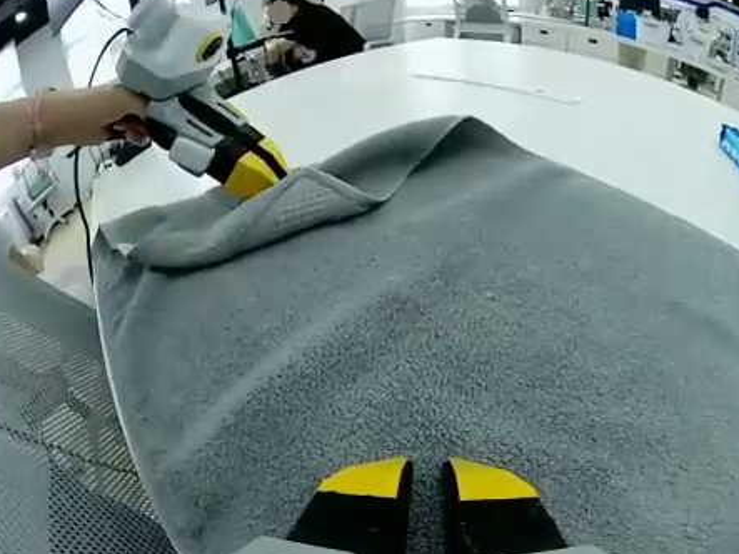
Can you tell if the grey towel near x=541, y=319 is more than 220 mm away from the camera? No.
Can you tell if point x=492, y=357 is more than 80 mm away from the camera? Yes.
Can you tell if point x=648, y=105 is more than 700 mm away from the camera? No.
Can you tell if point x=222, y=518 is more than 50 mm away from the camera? Yes.
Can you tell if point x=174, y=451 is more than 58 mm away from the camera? Yes.
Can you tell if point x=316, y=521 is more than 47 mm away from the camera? Yes.
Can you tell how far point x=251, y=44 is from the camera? 1500 mm.
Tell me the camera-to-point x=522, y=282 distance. 168 mm.
